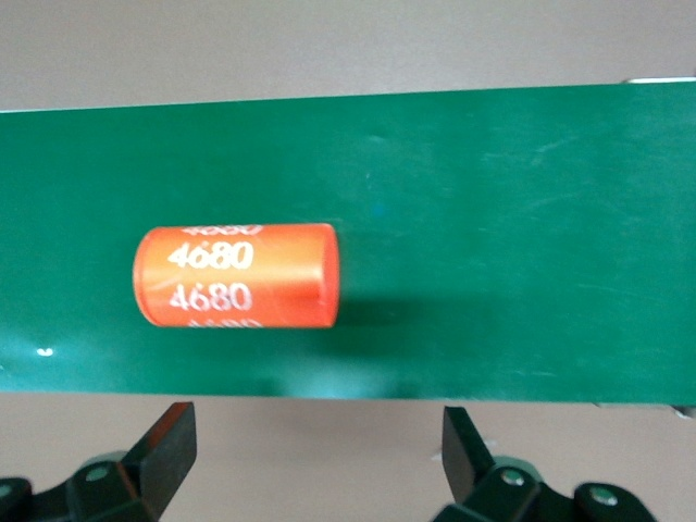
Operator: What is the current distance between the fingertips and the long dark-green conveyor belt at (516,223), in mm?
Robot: 124
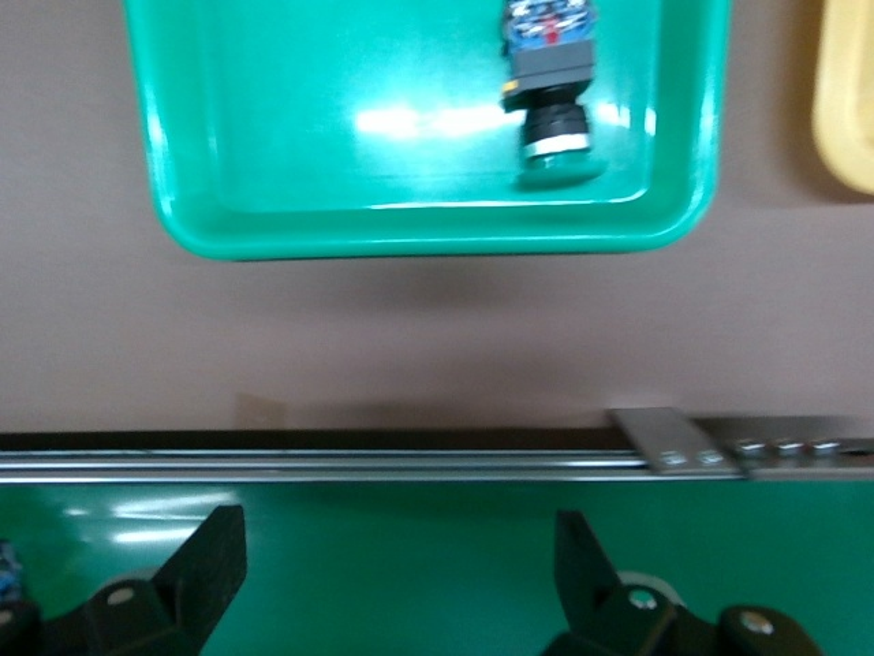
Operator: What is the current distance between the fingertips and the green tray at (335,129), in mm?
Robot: 184
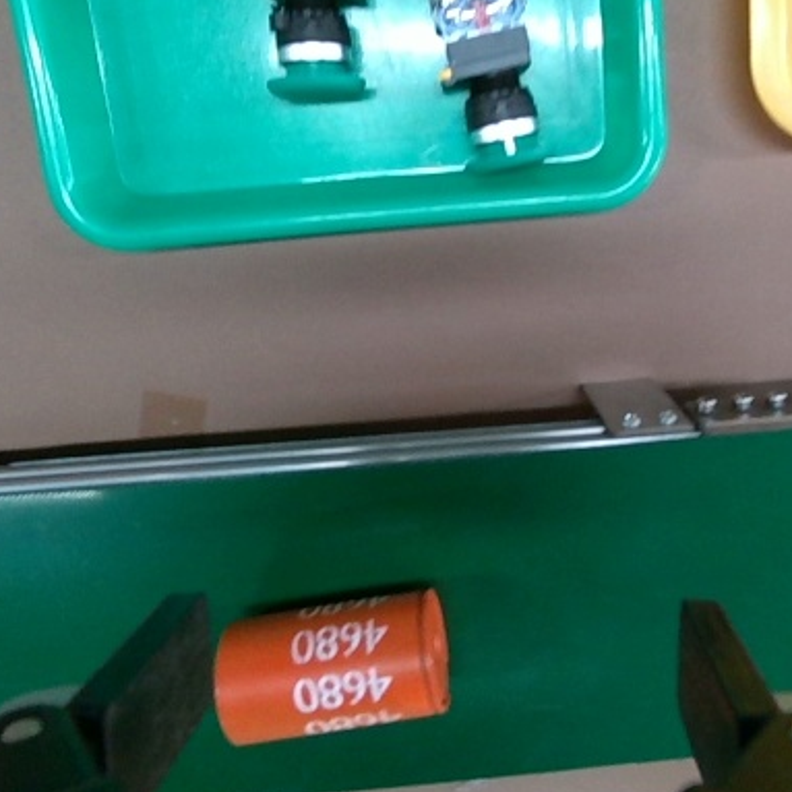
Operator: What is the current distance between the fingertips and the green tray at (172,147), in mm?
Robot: 261
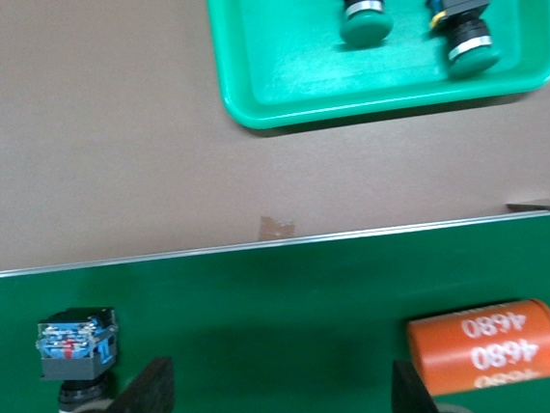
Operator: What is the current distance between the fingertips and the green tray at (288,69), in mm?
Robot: 232
